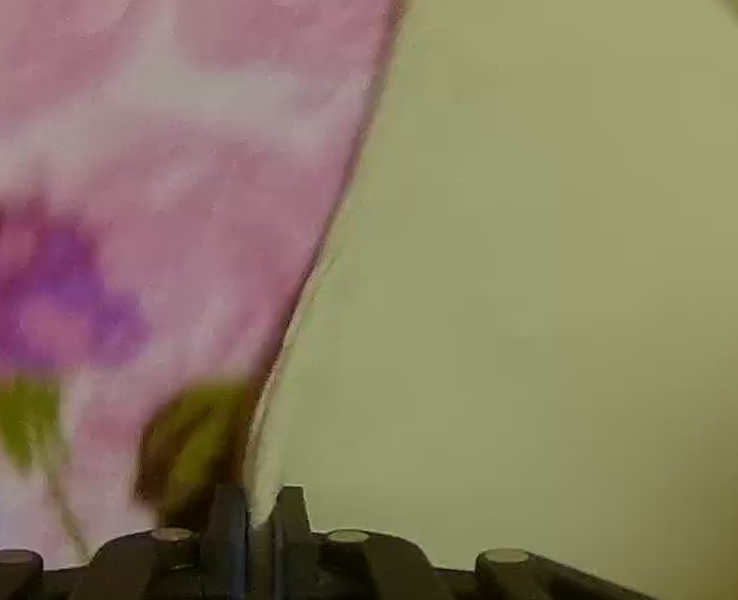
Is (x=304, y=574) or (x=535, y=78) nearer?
(x=304, y=574)

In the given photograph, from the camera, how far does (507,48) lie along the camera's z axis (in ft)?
1.004

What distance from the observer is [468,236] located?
0.251m

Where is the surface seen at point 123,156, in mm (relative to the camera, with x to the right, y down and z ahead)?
(-68, -41, 194)

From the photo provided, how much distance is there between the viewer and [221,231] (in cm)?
20.2

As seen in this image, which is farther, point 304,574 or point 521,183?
point 521,183

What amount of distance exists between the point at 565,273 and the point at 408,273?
74mm

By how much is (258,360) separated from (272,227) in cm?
4.1

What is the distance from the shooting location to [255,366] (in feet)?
0.628

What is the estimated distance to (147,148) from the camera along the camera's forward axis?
199 millimetres

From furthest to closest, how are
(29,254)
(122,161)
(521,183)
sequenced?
(521,183) → (122,161) → (29,254)

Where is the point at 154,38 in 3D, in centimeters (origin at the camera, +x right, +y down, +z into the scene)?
(-6.6, -8.4, 21.6)

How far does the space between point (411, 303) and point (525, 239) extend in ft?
0.208

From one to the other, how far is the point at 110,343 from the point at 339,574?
0.094 metres

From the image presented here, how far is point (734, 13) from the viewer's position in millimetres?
495

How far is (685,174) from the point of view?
350 millimetres

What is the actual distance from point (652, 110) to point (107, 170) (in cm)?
28.4

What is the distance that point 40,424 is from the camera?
0.155 metres

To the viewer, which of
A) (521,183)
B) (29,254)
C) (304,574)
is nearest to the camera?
(304,574)

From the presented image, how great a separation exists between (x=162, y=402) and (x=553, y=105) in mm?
219

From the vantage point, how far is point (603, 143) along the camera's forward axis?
31.7cm

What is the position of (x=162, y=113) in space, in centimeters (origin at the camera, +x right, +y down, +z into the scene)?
(-6.0, -5.6, 20.6)
